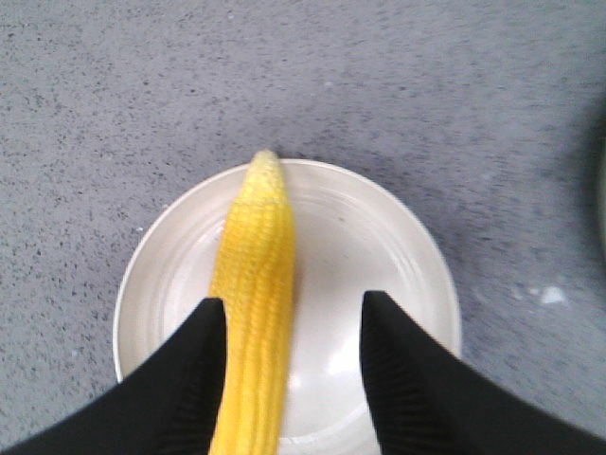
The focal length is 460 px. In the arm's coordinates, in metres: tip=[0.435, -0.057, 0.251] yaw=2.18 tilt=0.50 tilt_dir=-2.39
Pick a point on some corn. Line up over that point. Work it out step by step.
Corn: at (254, 285)
Spot straight below the gripper: (308, 294)
Offset right in the picture ≈ -0.026 m
Offset up in the picture ≈ 0.006 m
Picture right, in the arm's axes = (cos(yaw), sin(yaw)) = (cos(2.18), sin(2.18)) = (-0.572, 0.820)
Picture up, in the arm's axes = (-sin(yaw), cos(yaw)) = (-0.820, -0.572)
Move = offset right × picture right + offset up × picture up = -0.026 × (-0.572, 0.820) + 0.006 × (-0.820, -0.572) = (0.010, -0.025) m
Target = tip + move = (0.435, -0.057) + (0.010, -0.025) = (0.445, -0.082) m
Length of the move = √(0.010² + (-0.025)²) = 0.027 m
Lined up before moving (within 0.02 m)? 0.027 ≥ 0.02, so no
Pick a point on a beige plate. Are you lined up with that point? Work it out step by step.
Beige plate: at (378, 237)
Spot straight below the gripper: (308, 294)
Offset right in the picture ≈ 0.043 m
Offset up in the picture ≈ 0.035 m
Picture right, in the arm's axes = (cos(yaw), sin(yaw)) = (cos(2.18), sin(2.18)) = (-0.572, 0.820)
Picture up, in the arm's axes = (-sin(yaw), cos(yaw)) = (-0.820, -0.572)
Move = offset right × picture right + offset up × picture up = 0.043 × (-0.572, 0.820) + 0.035 × (-0.820, -0.572) = (-0.053, 0.015) m
Target = tip + move = (0.435, -0.057) + (-0.053, 0.015) = (0.382, -0.042) m
Length of the move = √((-0.053)² + 0.015²) = 0.055 m
Lined up (within 0.02 m)? 0.055 ≥ 0.02, so no
